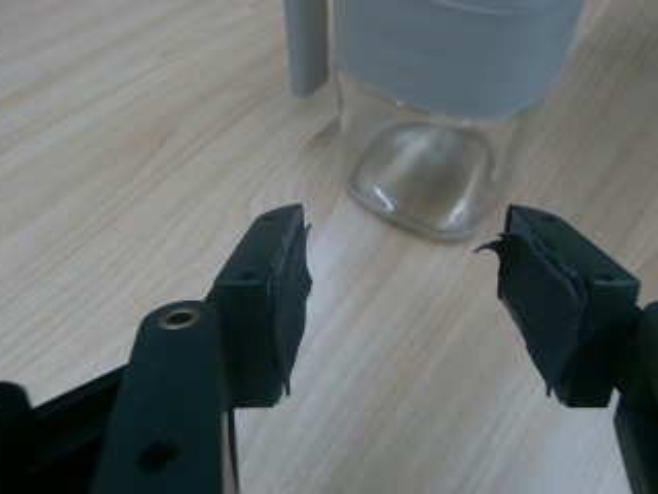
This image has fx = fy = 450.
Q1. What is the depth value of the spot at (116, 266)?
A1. The depth is 201 millimetres.

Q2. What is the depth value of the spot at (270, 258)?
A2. The depth is 85 millimetres.

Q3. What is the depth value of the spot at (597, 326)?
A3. The depth is 71 millimetres.

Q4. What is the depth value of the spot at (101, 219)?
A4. The depth is 218 millimetres.

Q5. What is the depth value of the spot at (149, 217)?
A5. The depth is 216 millimetres.

